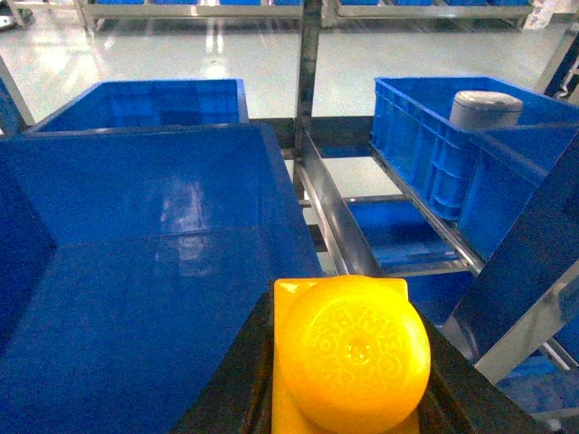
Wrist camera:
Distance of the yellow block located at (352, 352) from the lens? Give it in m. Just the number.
0.064

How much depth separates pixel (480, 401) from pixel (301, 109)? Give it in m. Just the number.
0.851

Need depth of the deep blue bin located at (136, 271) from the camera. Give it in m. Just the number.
0.501

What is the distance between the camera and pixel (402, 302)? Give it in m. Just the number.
0.068

